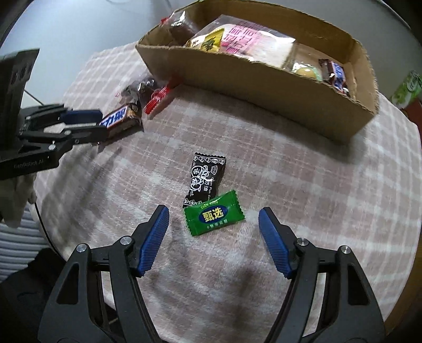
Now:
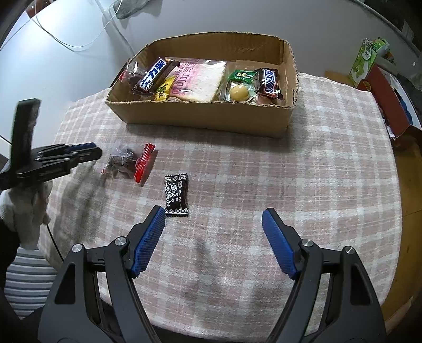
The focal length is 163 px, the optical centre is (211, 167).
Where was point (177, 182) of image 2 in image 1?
[210, 165]
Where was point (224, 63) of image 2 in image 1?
[293, 40]
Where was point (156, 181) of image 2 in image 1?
[179, 157]
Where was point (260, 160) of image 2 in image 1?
[317, 163]
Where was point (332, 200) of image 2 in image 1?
[372, 230]
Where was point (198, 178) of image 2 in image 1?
[239, 166]
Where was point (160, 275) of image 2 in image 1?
[159, 277]
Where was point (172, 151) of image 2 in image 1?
[209, 122]
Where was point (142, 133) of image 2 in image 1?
[173, 93]
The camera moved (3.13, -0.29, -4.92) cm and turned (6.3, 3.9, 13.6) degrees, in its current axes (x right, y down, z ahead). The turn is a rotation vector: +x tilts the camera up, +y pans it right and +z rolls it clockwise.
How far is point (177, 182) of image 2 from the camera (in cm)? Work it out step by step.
Same point in image 1: (210, 165)
Lens distortion: small
Without the rotation = (210, 165) rotated by (-6.3, -3.9, -13.6) degrees = (201, 184)
Shift in x = 201 - 177 = 24 px
Pixels from centre = 201 - 211 = -10 px
Depth = (focal length × move right - pixels from centre × move ahead) / shift = (163 × 3.13 - (-10) × (-4.92)) / 24 = (510.19 - 49.2) / 24 = 460.99 / 24 = 19.2 cm
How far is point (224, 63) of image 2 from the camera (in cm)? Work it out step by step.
Same point in image 1: (293, 40)
Lens distortion: too large to triangulate
Estimated depth ≈ 20.0 cm
